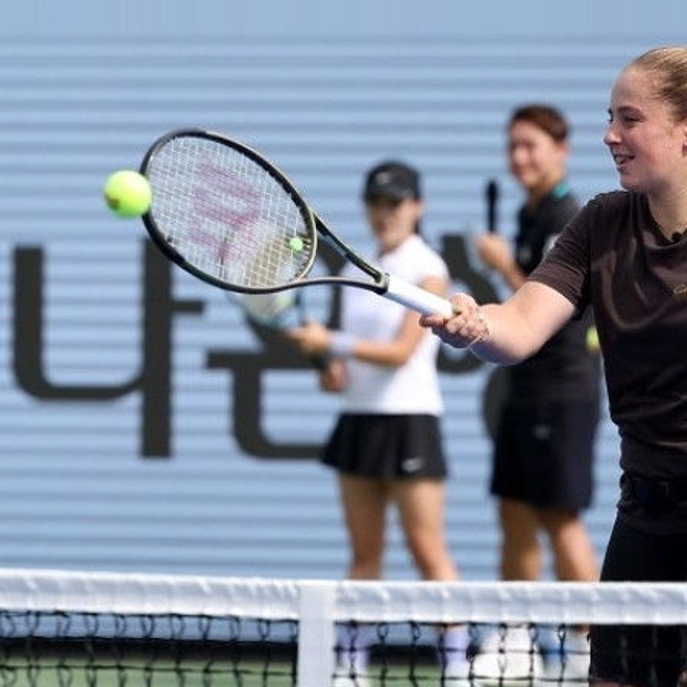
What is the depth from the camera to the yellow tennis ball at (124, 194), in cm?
749.2
